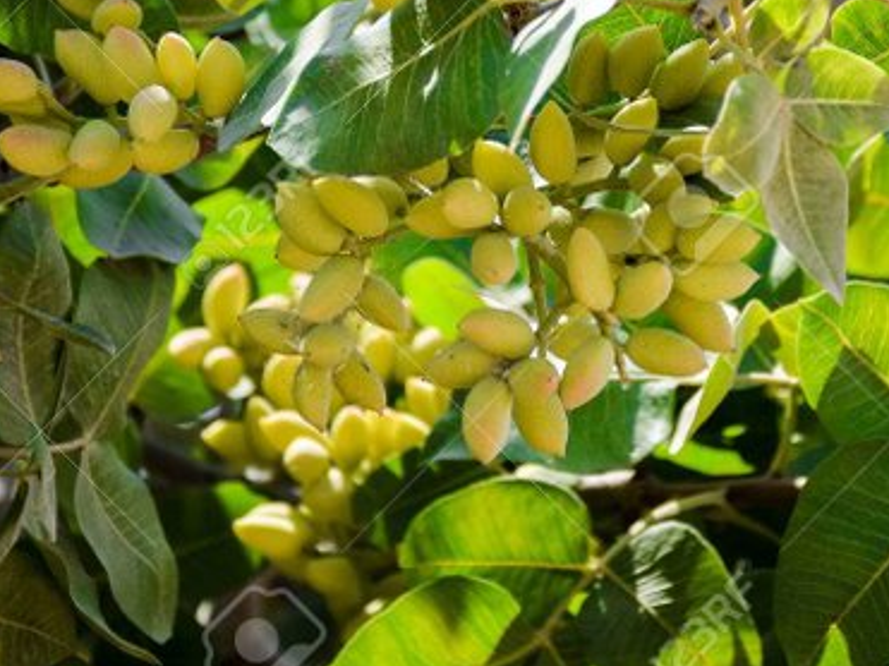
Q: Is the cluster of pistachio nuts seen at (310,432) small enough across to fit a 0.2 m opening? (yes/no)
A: Yes.
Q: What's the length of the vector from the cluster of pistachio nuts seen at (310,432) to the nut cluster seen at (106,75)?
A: 0.247 m.
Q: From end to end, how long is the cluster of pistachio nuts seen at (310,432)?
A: 0.127 m.
